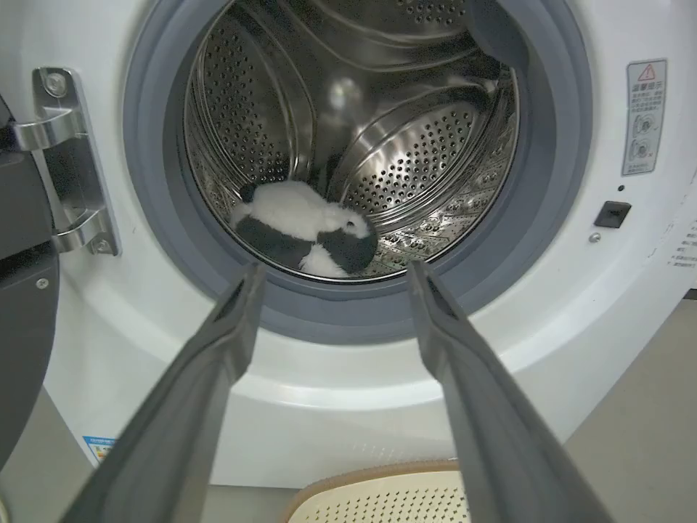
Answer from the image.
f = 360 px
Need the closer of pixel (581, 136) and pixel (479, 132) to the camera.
Of pixel (581, 136) and pixel (479, 132), the one in front from the camera's view is pixel (581, 136).
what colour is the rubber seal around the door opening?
The seal is grey.
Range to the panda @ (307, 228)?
Relative to the camera, the panda @ (307, 228) sits at a depth of 47.8 centimeters.
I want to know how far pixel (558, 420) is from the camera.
The distance from the camera to pixel (558, 420) is 41.4 centimeters.
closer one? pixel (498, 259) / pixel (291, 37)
The nearer to the camera, of pixel (498, 259) and pixel (291, 37), is pixel (498, 259).
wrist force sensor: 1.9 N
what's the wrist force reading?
1.9 N
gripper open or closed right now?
The gripper is open, with a wide gap between its two fingers.
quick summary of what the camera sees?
A two-fingered gripper is in front of an open white front-loading washing machine with a black-and-white plush toy in its metal drum, and part of a perforated beige basket shows below.
